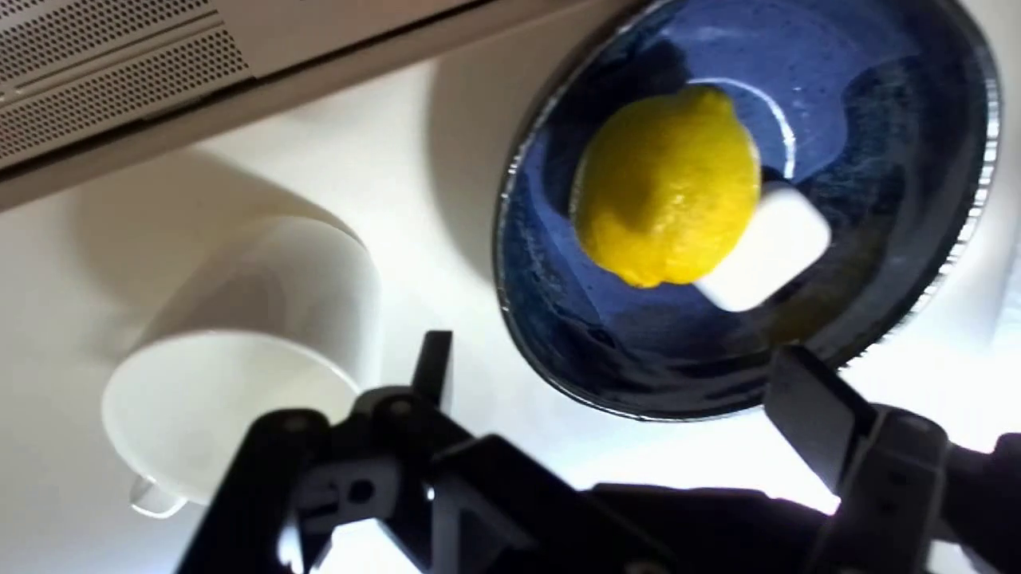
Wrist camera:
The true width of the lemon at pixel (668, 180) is 7.1 cm.
